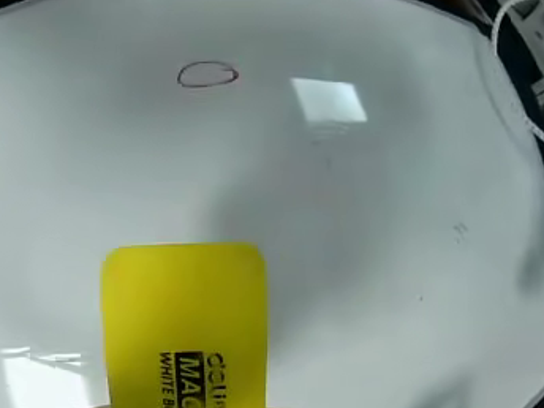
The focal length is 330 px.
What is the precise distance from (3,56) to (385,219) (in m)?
0.371

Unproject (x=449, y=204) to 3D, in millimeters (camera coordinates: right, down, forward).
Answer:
(182, -8, 306)

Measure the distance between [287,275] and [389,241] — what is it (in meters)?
0.099

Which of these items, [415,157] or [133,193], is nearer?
[133,193]

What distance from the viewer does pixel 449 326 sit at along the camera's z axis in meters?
0.275

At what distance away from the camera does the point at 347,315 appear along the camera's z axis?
0.797 feet

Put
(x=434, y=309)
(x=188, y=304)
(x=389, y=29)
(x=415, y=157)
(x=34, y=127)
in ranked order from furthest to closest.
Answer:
(x=389, y=29) → (x=415, y=157) → (x=434, y=309) → (x=34, y=127) → (x=188, y=304)

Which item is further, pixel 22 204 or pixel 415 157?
pixel 415 157

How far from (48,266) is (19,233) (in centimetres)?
3.5

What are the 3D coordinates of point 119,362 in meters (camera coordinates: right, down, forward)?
(-0.039, 0.042, 0.074)

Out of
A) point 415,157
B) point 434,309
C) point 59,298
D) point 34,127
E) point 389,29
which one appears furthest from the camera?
point 389,29

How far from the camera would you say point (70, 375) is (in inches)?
6.77

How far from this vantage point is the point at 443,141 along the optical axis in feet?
1.068

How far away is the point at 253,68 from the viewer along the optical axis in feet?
0.898

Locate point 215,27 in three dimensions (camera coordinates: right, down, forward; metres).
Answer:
(-0.041, -0.165, 0.277)

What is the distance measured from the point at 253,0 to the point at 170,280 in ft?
1.043

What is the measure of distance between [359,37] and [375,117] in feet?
0.345

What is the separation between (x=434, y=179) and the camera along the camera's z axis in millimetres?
306

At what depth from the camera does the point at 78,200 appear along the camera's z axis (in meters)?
0.205

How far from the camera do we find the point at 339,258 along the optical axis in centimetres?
25.2

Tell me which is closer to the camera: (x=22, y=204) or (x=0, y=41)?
(x=22, y=204)

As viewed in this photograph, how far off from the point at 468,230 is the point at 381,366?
0.560ft

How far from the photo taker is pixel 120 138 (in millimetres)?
225
